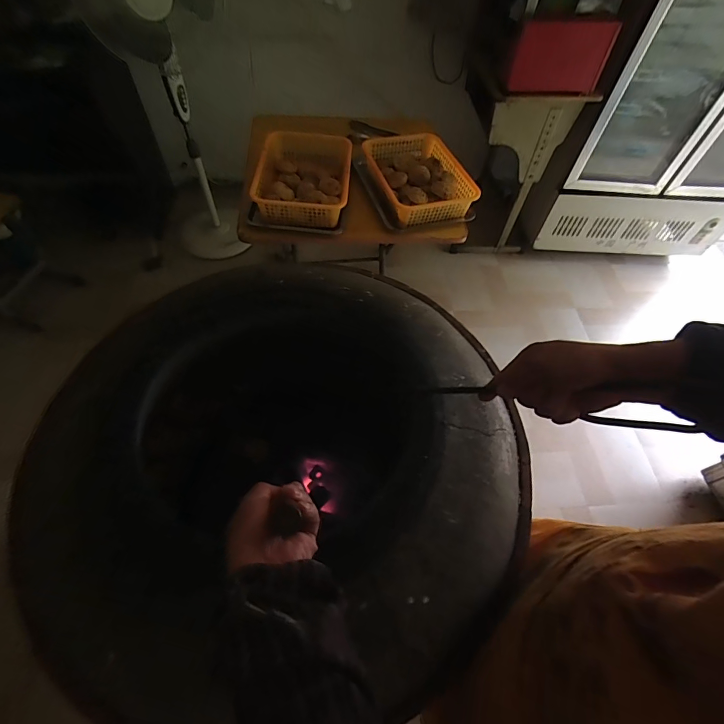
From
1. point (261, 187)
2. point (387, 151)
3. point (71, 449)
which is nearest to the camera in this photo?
point (71, 449)

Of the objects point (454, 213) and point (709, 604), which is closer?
point (709, 604)

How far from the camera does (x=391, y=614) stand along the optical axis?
447 mm

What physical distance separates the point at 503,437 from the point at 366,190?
40.63 inches

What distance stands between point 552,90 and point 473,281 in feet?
2.97

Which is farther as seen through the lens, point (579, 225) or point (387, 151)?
point (579, 225)

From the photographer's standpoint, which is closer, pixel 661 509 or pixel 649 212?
pixel 661 509

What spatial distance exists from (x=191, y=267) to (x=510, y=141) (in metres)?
1.74

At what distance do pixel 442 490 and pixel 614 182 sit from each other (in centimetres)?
203.4

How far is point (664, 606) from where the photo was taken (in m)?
0.21

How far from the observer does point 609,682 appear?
0.24 metres

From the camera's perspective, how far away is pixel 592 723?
0.25 meters

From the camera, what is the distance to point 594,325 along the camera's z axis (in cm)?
213.2

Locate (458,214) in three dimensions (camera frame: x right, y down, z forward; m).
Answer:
(0.298, -0.456, 1.217)

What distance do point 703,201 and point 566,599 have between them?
2.48 meters

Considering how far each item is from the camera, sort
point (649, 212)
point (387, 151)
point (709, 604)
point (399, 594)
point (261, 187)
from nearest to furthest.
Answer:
point (709, 604) → point (399, 594) → point (261, 187) → point (387, 151) → point (649, 212)

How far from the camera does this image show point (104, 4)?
143.9 cm

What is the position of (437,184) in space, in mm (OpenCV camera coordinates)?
(234, -548, 1215)

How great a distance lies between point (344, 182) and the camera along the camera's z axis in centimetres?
129.6

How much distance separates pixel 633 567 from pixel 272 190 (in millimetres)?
1232

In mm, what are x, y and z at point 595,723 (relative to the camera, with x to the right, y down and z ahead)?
(147, 227, 248)

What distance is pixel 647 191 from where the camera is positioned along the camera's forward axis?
6.341 ft

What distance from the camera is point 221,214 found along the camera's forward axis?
8.115 feet
